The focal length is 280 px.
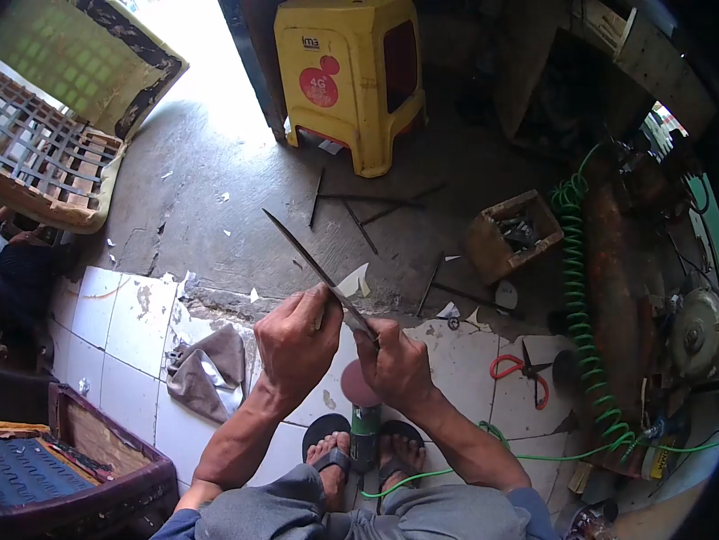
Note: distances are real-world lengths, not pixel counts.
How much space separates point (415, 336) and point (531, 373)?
33.8cm

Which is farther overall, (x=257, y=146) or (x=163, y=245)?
(x=257, y=146)

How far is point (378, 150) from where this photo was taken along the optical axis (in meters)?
0.683

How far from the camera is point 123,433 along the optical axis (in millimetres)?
479

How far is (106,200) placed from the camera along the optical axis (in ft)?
2.348

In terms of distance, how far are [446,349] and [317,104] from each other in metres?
0.681

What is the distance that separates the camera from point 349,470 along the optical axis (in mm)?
493

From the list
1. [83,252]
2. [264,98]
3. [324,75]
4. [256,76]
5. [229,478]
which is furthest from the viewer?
[83,252]

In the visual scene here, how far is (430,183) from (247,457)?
779mm

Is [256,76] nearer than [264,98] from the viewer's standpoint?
Yes

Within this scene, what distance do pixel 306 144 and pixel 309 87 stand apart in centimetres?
27.0

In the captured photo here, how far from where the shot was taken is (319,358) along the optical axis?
10.65 inches

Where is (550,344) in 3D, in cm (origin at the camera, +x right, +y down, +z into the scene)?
(51.5, 19.1, 58.6)

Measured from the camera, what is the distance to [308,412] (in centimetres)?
56.8

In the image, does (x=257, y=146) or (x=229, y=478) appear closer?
(x=229, y=478)

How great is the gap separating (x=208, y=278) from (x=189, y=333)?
0.542 ft

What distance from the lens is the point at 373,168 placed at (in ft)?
2.392

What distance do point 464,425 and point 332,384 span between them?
0.357 m

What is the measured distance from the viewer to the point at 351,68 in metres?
0.473

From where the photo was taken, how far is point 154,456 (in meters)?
0.478

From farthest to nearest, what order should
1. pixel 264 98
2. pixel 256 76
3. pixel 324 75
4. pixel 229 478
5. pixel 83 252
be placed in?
pixel 83 252, pixel 264 98, pixel 256 76, pixel 324 75, pixel 229 478

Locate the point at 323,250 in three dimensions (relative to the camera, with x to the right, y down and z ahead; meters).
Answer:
(-0.091, -0.050, 0.697)

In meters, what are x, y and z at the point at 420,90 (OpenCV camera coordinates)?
(0.186, -0.518, 0.665)
